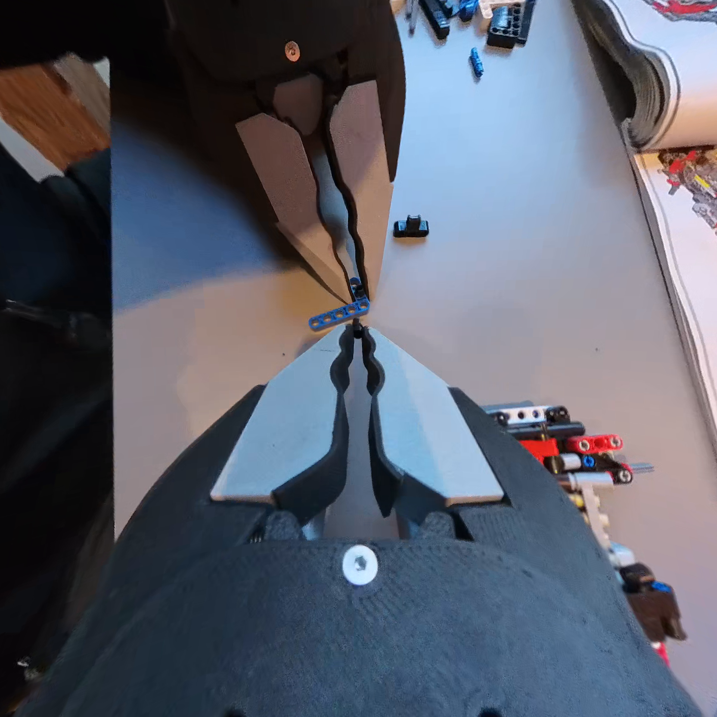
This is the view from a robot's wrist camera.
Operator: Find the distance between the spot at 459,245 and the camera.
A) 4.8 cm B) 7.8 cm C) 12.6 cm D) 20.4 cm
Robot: D)
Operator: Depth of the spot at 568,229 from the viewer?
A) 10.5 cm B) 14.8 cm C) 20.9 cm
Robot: C)
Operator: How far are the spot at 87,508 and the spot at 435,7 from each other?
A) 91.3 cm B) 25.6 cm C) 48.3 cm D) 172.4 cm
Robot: C)
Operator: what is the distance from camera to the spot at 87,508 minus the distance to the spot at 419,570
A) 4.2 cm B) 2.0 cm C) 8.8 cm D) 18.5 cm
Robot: D)
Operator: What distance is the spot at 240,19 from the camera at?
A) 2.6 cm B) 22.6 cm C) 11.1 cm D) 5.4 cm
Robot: C)
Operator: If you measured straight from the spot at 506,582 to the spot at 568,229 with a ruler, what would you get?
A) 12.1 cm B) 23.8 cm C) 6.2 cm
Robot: B)
